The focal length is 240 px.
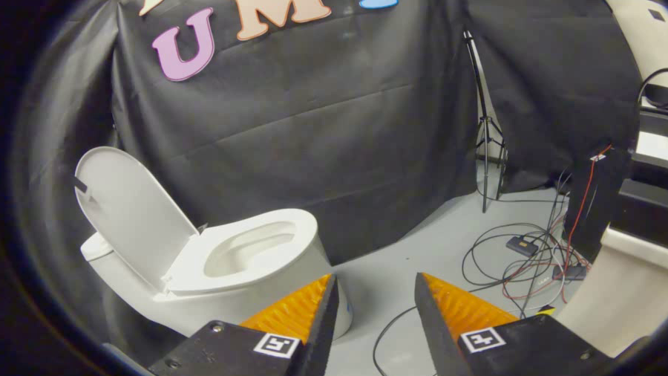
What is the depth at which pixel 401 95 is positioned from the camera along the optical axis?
77.3cm

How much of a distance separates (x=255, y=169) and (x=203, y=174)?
222 millimetres

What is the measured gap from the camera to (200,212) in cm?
86.0

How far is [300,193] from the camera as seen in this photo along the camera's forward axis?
877mm

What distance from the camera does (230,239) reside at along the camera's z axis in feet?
2.374

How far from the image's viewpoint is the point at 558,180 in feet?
2.583

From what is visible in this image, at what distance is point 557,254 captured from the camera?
1.764 ft

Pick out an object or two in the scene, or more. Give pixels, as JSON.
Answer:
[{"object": "square black-and-white marker tag", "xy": [276, 345]}]

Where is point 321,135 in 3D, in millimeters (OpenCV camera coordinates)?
(-49, -205, 810)

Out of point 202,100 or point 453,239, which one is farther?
point 453,239

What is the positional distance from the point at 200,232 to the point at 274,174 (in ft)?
1.244

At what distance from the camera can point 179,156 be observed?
2.562ft

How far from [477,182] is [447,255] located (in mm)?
574

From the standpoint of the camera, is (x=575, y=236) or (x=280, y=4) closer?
(x=575, y=236)

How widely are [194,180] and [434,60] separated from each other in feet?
3.518

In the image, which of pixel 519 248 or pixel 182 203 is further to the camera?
pixel 182 203

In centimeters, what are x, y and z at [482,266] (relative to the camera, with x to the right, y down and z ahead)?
(51.5, 34.2, 70.0)

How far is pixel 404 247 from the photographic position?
974 millimetres
